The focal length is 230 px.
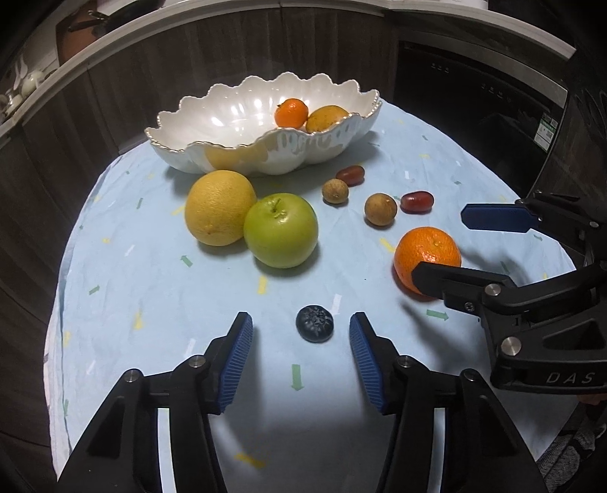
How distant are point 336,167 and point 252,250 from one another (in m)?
0.144

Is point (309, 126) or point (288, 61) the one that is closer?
point (309, 126)

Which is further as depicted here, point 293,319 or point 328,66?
point 328,66

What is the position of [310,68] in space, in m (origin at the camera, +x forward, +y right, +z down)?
(0.557, 0.030, -0.597)

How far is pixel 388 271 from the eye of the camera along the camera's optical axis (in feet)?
0.502

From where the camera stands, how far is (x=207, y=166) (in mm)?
171

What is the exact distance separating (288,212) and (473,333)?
0.144 m

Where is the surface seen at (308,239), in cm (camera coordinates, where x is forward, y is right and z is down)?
(13.8, 0.4, -1.1)

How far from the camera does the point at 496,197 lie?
198 mm

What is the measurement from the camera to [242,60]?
1.570ft

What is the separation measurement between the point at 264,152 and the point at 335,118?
0.111 meters

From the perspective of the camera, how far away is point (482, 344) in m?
0.112

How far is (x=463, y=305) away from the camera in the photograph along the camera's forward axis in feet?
0.264

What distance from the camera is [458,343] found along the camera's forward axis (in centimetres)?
11.6

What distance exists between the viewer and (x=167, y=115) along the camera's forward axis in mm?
236

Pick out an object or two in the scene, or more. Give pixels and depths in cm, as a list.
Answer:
- pale blue tablecloth (125, 288): 15.0 cm
- yellow orange (219, 207): 14.0 cm
- dark blueberry (314, 324): 12.0 cm
- green apple (280, 230): 13.1 cm

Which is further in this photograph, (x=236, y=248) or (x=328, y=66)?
(x=328, y=66)

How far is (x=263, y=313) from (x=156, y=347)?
77 mm
